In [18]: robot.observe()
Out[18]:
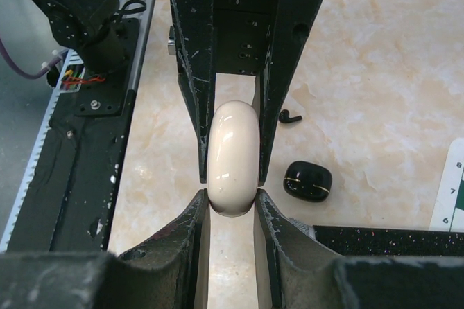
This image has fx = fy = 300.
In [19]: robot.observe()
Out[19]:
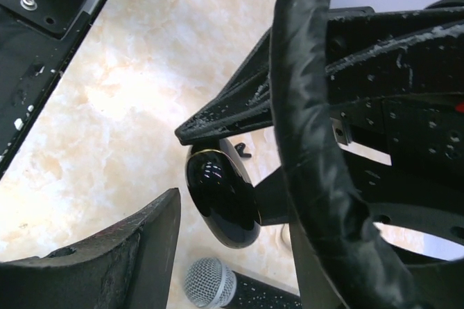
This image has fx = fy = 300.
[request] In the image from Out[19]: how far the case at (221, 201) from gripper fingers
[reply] Roughly 1.3 cm
